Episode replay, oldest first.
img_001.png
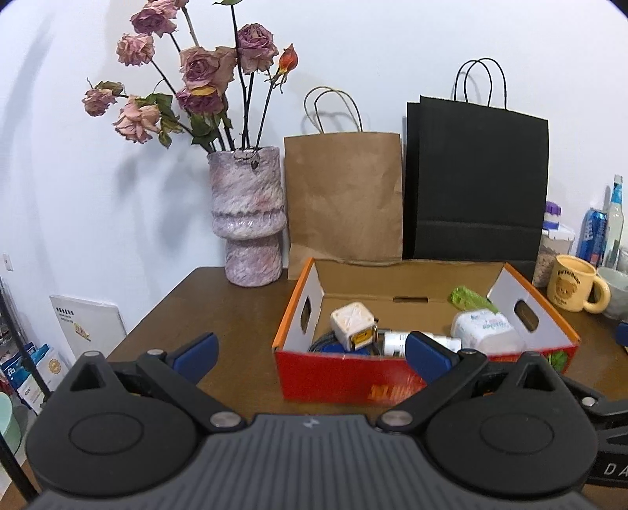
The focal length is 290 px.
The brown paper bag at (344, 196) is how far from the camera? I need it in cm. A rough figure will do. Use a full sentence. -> Seen from the camera, the brown paper bag at (344, 196) lies at a depth of 49 cm.
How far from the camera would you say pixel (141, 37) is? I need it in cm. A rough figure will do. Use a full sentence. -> The distance from the camera to pixel (141, 37) is 31 cm.
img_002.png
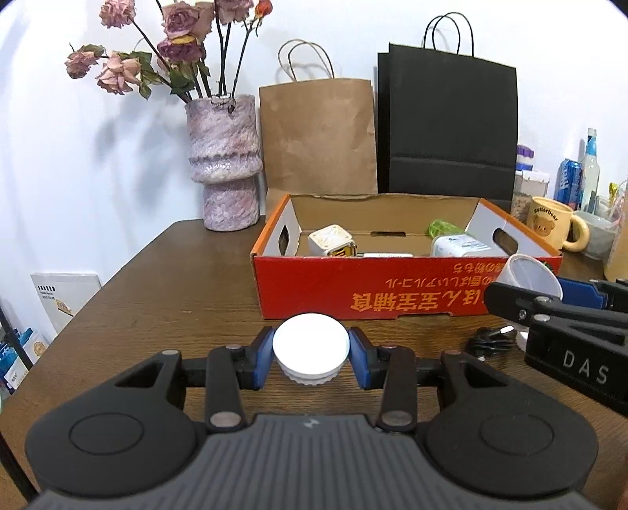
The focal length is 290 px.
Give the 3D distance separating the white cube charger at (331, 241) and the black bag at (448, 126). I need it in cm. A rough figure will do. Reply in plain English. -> Straight-line distance, the white cube charger at (331, 241) to the black bag at (448, 126): 31 cm.
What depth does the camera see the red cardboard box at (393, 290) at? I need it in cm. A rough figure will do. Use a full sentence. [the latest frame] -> As far as I can tell, the red cardboard box at (393, 290) is 26 cm from the camera.
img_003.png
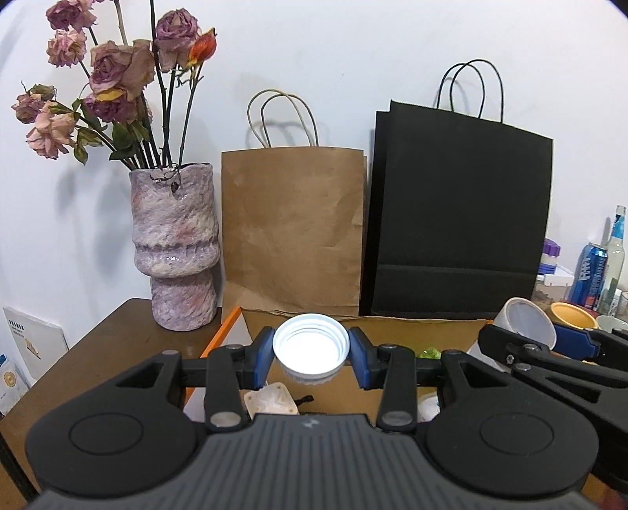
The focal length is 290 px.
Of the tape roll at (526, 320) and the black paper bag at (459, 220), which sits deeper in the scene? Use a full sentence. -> Measured from the camera, the farther of the tape roll at (526, 320) and the black paper bag at (459, 220) is the black paper bag.
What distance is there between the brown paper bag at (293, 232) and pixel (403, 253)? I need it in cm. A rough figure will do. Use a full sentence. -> The brown paper bag at (293, 232) and pixel (403, 253) sit about 15 cm from each other.
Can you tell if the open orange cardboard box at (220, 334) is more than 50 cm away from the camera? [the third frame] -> No.
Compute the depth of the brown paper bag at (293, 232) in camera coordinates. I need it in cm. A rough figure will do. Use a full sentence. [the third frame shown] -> The distance from the camera to the brown paper bag at (293, 232) comes out to 40 cm.
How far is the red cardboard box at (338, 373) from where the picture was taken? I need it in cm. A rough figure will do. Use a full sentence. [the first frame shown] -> Seen from the camera, the red cardboard box at (338, 373) lies at a depth of 25 cm.
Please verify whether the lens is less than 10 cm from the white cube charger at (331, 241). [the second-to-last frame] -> No.
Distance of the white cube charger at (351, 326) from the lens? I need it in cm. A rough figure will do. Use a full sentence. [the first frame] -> The distance from the camera to the white cube charger at (351, 326) is 32 cm.
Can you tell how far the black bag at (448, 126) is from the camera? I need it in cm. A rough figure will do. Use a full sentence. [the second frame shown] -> The black bag at (448, 126) has a depth from the camera of 42 cm.
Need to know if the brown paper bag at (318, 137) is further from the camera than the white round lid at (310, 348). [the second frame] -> Yes.
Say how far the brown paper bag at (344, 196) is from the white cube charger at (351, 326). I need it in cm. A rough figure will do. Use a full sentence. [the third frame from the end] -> The distance of the brown paper bag at (344, 196) from the white cube charger at (351, 326) is about 25 cm.
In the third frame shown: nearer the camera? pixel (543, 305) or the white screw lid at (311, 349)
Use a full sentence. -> Checking pixel (543, 305) against the white screw lid at (311, 349), the one with less depth is the white screw lid at (311, 349).
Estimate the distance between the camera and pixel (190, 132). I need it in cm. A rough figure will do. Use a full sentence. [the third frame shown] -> Pixel (190, 132) is at a depth of 42 cm.
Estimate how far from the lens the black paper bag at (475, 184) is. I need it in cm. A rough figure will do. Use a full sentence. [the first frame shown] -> In camera coordinates, the black paper bag at (475, 184) has a depth of 41 cm.
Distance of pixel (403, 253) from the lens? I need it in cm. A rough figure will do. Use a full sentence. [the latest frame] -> Pixel (403, 253) appears at a camera distance of 35 cm.
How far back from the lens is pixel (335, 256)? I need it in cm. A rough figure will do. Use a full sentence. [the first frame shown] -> The distance from the camera to pixel (335, 256) comes out to 53 cm.
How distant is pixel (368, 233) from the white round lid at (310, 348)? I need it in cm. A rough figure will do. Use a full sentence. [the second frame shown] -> The real-world distance between the white round lid at (310, 348) and pixel (368, 233) is approximately 36 cm.
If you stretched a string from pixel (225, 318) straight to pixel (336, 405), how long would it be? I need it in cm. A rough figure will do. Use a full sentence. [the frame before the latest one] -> Taking depth into account, pixel (225, 318) and pixel (336, 405) are 15 cm apart.
